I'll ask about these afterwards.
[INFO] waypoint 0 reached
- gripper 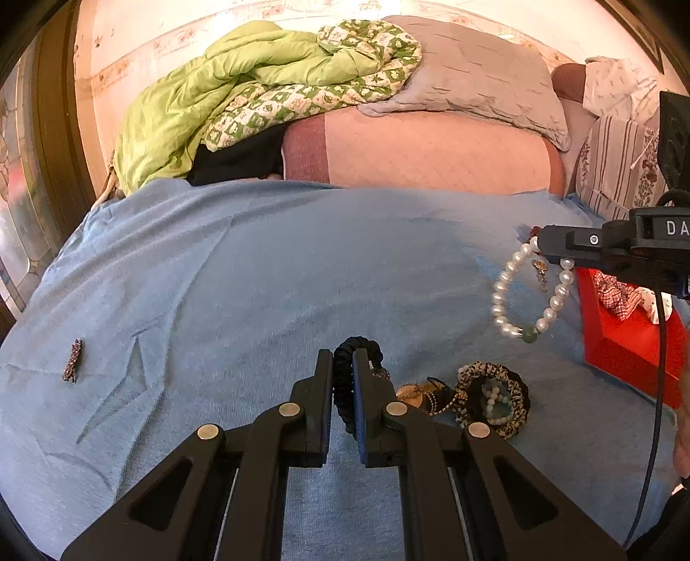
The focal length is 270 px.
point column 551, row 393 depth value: 161 mm.
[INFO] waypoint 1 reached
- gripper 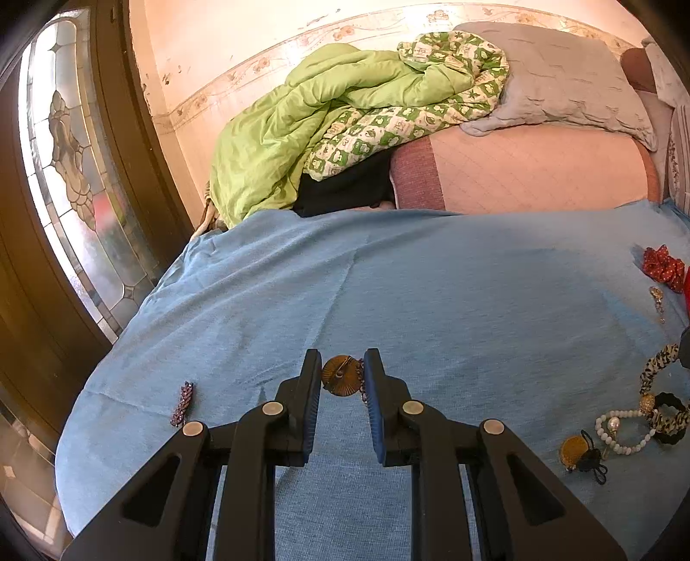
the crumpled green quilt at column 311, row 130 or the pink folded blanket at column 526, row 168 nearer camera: The pink folded blanket.
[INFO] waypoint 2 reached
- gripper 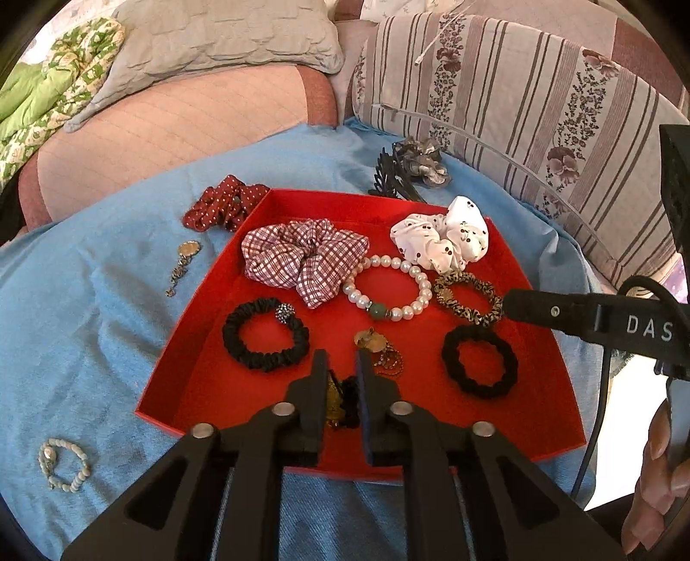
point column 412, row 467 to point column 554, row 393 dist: 142 mm.
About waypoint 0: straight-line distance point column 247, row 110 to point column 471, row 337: 614 mm.
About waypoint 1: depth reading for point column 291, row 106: 504 mm.
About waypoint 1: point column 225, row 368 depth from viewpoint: 272 mm.
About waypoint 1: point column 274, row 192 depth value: 580 mm.
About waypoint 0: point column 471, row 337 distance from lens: 220 mm.
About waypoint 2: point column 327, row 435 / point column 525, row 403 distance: 131 mm.
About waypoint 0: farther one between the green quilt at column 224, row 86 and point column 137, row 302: The green quilt at column 224, row 86.
